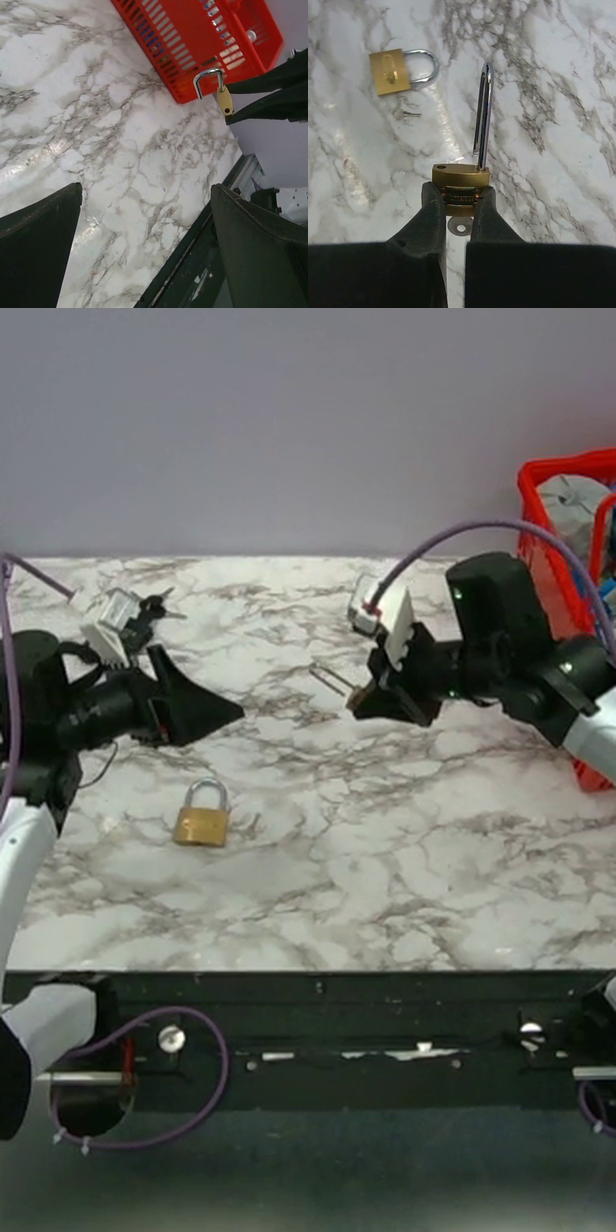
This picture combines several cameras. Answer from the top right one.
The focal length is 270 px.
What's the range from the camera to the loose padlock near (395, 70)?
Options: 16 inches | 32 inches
16 inches

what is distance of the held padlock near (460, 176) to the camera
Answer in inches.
5 inches

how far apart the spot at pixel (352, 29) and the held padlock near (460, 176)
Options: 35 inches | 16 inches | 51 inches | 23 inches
16 inches

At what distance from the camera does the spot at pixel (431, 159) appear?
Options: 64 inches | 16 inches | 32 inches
16 inches

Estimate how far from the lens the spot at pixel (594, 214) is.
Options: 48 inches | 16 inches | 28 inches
16 inches

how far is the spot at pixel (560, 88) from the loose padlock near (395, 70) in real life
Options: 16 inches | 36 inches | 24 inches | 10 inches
10 inches

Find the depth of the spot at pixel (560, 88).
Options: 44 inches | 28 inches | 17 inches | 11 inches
17 inches

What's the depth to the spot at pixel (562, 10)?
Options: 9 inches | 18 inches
18 inches

